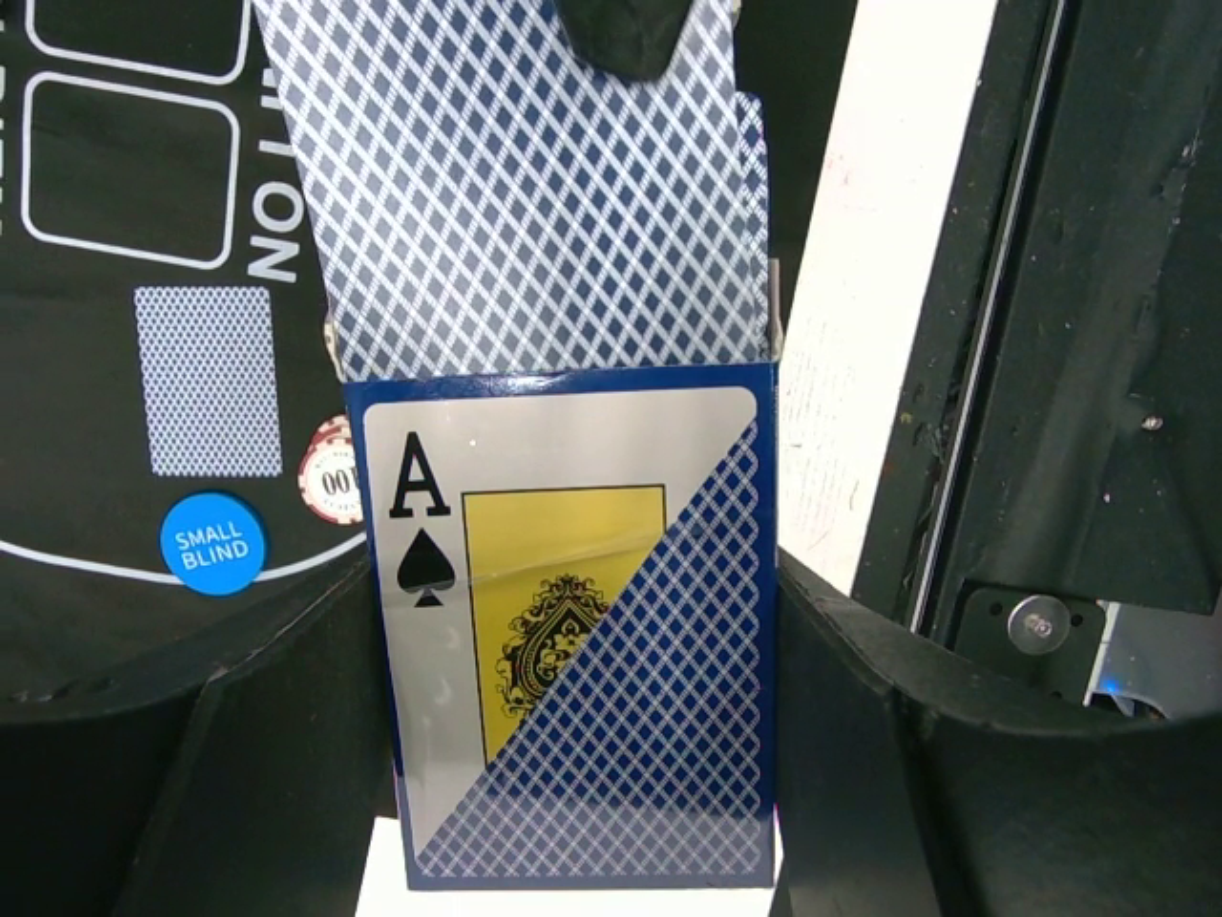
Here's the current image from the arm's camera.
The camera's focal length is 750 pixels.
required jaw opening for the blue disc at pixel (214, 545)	52 millimeters
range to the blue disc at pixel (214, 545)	359 millimeters
